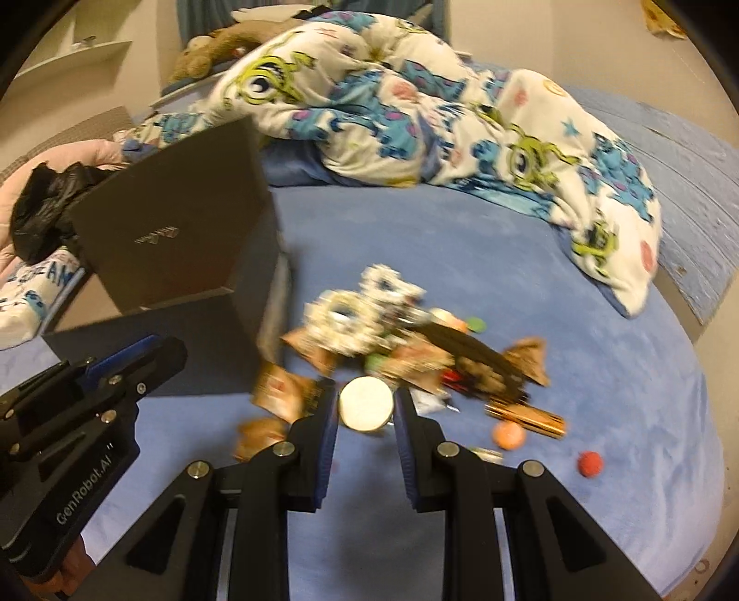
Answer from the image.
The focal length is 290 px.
please estimate depth for the surface at 311,399
(A) 24.6 cm
(B) 36.6 cm
Answer:
A
please estimate depth for the surface at 324,421
(A) 9.4 cm
(B) 20.4 cm
Answer:
A
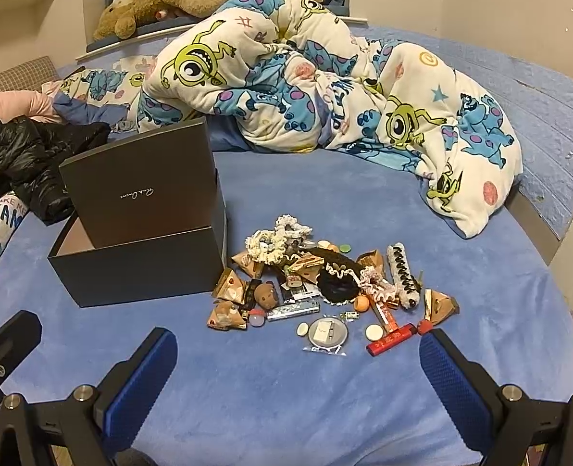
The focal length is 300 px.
please estimate depth for the surface at 194,272
(A) 21.2 cm
(B) 196.8 cm
(C) 93.6 cm
(D) 44.6 cm
Answer:
D
please estimate depth for the surface at 199,220
(A) 57.9 cm
(B) 109.1 cm
(C) 205.7 cm
Answer:
A
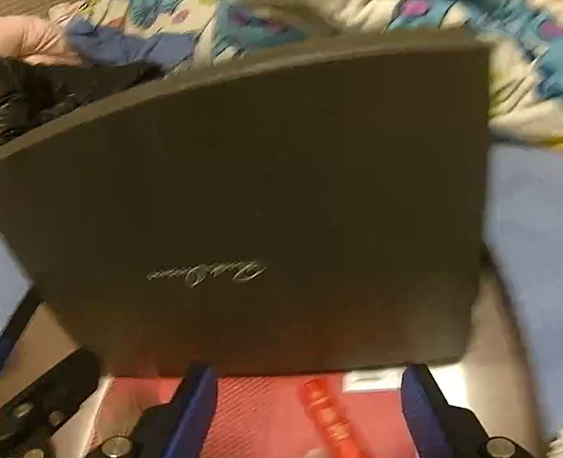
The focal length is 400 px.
please estimate depth for the surface at 173,171
(A) 8.6 cm
(B) 18.5 cm
Answer:
B
please estimate depth for the surface at 533,344
(A) 46.3 cm
(B) 83.4 cm
(C) 25.7 cm
Answer:
C
